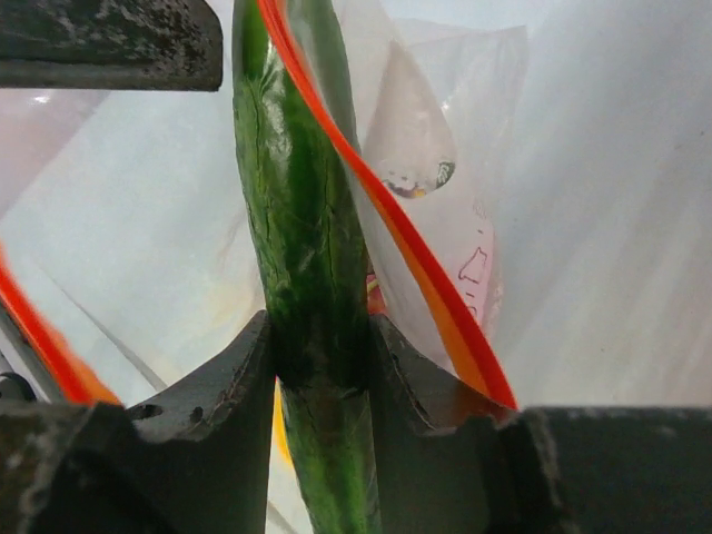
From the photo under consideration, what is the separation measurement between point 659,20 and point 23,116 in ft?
1.857

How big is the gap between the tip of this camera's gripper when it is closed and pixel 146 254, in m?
0.294

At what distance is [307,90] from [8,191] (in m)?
0.522

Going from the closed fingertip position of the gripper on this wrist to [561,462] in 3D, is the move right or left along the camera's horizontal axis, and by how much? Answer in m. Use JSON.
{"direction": "right", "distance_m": 0.024}

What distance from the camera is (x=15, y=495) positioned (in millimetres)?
29

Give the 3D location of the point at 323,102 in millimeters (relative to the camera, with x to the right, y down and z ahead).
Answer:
(-7, -35, 103)

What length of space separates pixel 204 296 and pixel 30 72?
302 mm

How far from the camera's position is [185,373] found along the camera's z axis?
34.0 centimetres

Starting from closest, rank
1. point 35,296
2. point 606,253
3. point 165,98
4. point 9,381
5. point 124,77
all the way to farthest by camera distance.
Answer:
point 124,77, point 606,253, point 9,381, point 35,296, point 165,98

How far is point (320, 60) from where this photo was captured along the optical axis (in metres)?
0.102

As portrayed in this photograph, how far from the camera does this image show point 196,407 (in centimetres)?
6.8

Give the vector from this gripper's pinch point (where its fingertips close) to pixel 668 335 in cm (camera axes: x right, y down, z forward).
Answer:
(17.9, 1.9, 11.9)

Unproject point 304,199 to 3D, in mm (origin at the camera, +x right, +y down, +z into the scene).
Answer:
(-12, -15, 108)

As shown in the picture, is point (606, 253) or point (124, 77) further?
point (606, 253)

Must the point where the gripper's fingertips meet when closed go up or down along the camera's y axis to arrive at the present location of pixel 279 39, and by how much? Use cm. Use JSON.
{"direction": "up", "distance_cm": 6.3}

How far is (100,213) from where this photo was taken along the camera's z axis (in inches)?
16.65

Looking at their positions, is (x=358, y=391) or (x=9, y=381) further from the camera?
(x=9, y=381)

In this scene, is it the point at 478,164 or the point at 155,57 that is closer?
the point at 155,57

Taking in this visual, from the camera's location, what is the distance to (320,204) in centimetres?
11.0

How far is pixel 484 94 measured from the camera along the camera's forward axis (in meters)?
0.348

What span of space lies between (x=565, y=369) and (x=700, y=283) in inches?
3.41

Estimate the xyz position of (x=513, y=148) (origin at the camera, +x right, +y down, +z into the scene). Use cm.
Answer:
(10.7, -8.1, 33.3)

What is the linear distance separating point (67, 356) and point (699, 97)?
490 mm

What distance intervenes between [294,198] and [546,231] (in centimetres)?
23.9

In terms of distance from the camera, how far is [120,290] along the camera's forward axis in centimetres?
38.4

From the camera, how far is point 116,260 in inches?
15.61

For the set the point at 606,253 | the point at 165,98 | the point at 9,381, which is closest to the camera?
the point at 606,253
